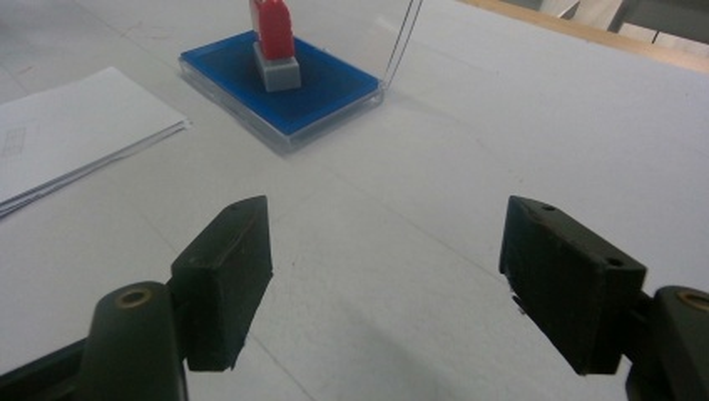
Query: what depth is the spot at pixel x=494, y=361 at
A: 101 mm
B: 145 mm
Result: B
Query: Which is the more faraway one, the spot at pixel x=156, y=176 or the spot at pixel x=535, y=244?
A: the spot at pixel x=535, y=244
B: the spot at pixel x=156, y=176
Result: B
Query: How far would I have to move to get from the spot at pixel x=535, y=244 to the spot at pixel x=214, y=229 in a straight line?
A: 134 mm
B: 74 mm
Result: B
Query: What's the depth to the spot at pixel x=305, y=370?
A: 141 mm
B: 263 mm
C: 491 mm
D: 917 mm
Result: A
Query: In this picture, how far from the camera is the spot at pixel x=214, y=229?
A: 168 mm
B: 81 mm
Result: B
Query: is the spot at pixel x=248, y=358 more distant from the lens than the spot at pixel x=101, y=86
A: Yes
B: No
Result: B
